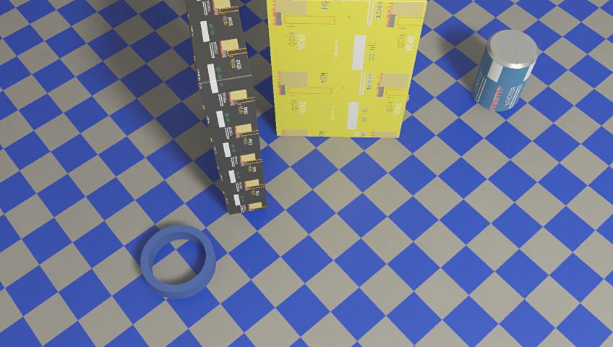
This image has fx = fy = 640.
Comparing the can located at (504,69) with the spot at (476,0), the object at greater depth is the spot at (476,0).
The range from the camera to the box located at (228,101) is six hundred ninety-seven millimetres.
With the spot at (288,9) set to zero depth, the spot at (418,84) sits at two hundred seventy-six millimetres.
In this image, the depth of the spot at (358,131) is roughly nine hundred sixty-eight millimetres.
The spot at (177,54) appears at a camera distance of one thousand sixty-nine millimetres.
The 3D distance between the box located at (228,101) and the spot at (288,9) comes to one hundred forty-five millimetres.
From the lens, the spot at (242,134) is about seven hundred fifty-five millimetres away.
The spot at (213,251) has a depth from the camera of eight hundred sixty millimetres.
